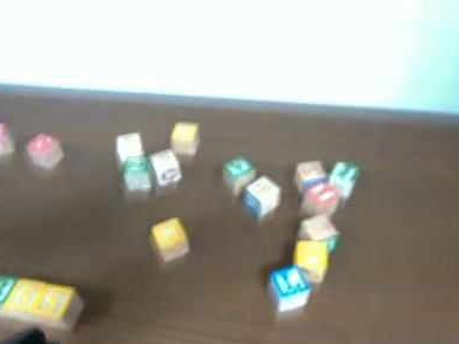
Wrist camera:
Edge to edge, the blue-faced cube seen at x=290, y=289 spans 1.4 in.
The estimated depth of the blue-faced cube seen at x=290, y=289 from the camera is 14.7 in.
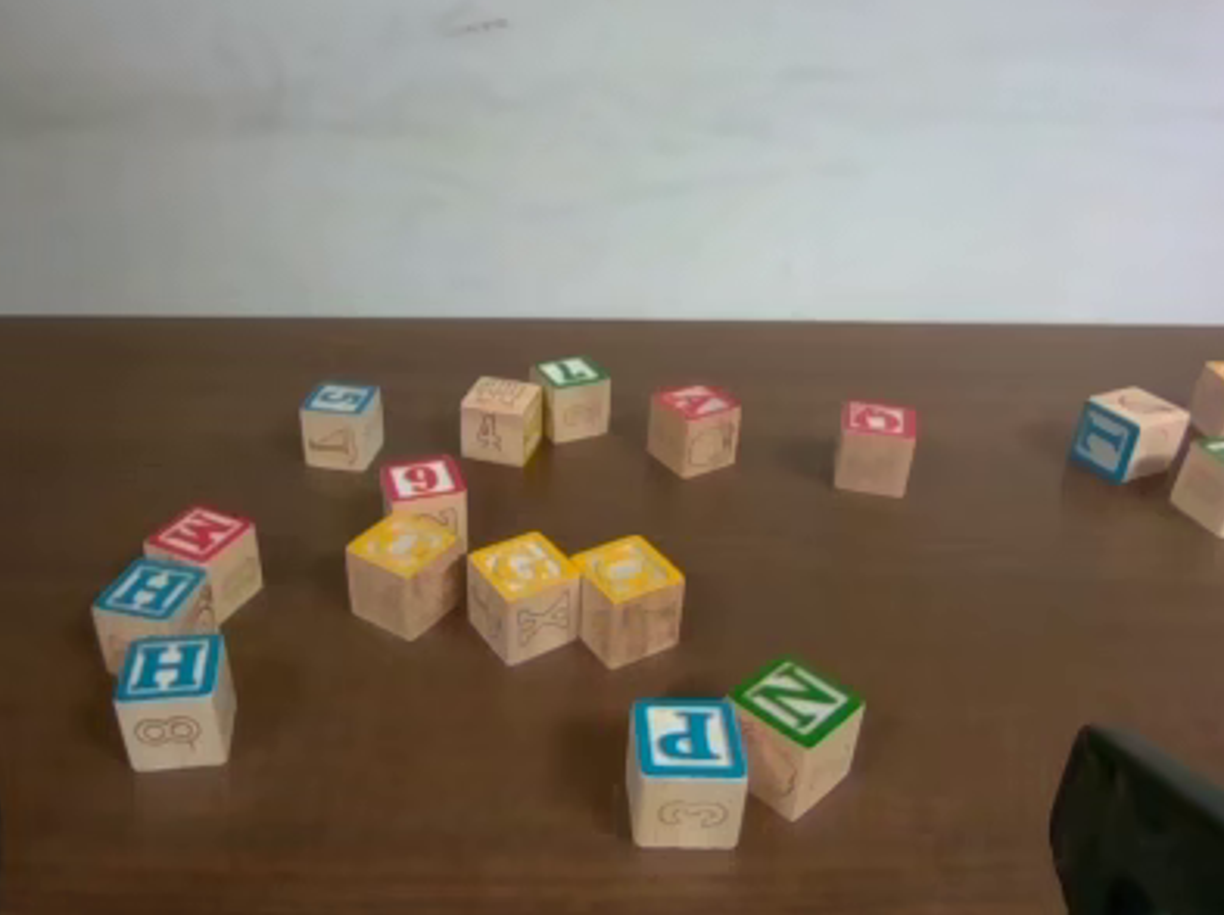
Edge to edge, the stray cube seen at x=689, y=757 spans 1.3 in.
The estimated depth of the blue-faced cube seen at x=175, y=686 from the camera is 12.1 in.
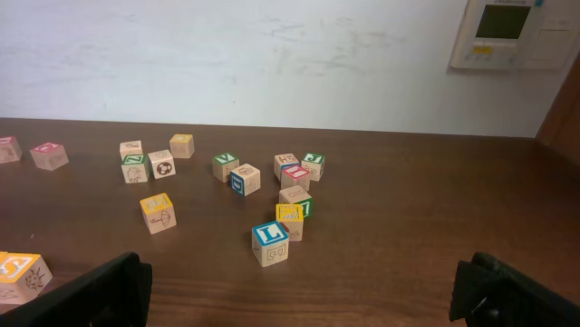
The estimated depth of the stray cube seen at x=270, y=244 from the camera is 11.5 in.
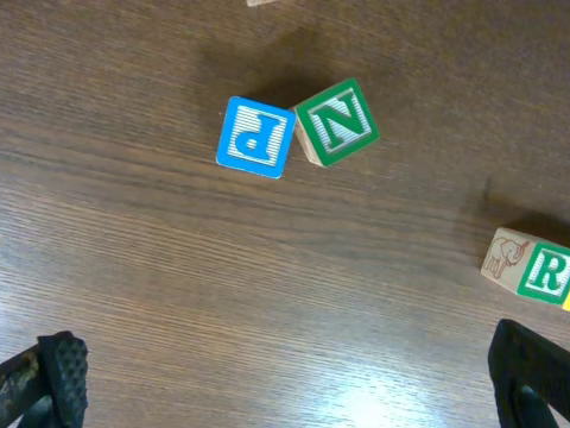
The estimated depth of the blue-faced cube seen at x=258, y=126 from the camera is 6.6 in.
